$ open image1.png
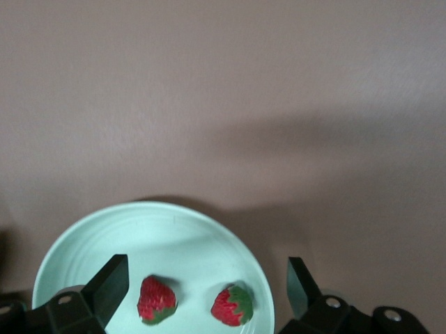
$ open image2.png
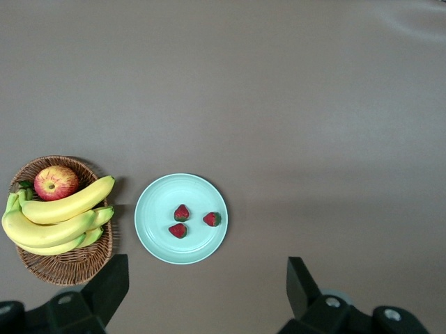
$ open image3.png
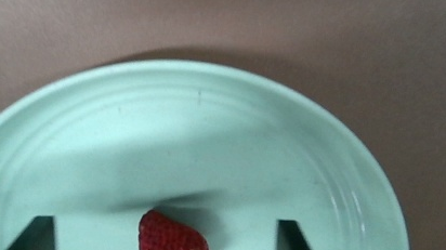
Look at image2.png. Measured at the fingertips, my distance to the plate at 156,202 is 44.7 cm.
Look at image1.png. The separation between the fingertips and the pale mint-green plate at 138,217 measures 8.8 cm.
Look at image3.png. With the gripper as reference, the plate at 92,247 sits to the left.
